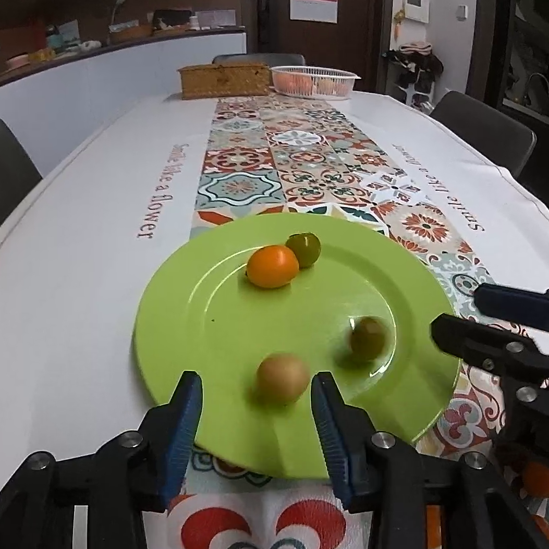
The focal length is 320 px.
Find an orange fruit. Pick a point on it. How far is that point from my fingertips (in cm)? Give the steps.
Where the fingertips would meet: at (256, 381), depth ≈ 13.1 cm
Orange fruit: at (272, 266), depth ≈ 22.2 cm
Forward = object depth − fingertip depth = 22.2 − 13.1 = 9.1 cm
Right of the fingertips ≈ 1.1 cm
Down from the fingertips ≈ -5.7 cm
Distance = √(forward² + right² + down²) = √(9.1² + 1.1² + (-5.7)²) = 10.8 cm
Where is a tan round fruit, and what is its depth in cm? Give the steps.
Location: (282, 378)
Edges: (279, 406), (285, 353)
Apparent span = √((285 − 279)² + (406 − 353)²) = 53 px
Real span ≈ 2.8 cm
Distance = focal length × real span / apparent span = 320 × 2.8 / 53 = 16.9 cm
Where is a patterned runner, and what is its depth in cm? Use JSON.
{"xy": [302, 153], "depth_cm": 43.7}
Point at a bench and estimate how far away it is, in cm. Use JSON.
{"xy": [52, 278], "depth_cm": 26.1}
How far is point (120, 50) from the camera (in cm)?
126.8
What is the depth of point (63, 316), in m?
0.23
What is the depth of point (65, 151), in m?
1.17
